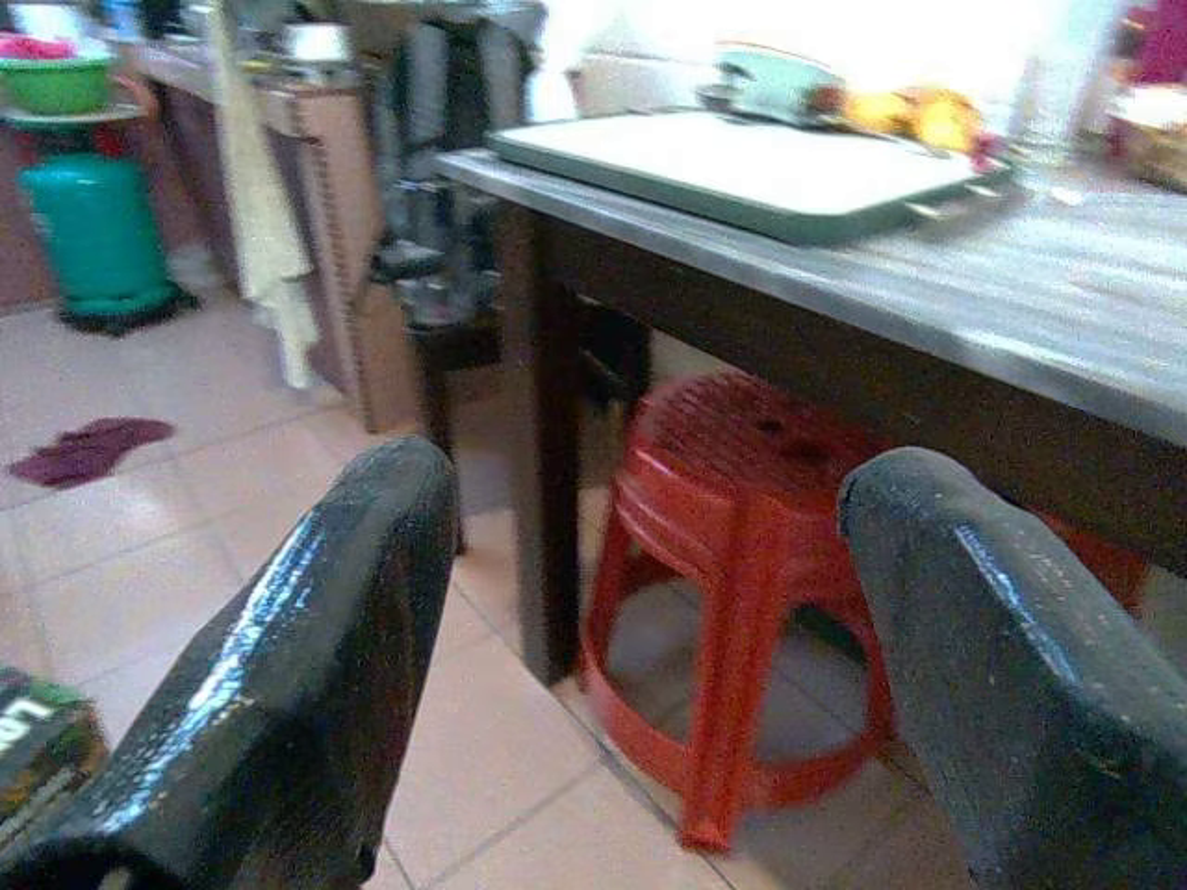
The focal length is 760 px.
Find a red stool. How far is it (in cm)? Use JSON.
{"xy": [731, 471], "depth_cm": 66.8}
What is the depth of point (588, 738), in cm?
94.4
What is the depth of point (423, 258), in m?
0.993
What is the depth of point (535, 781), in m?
0.898
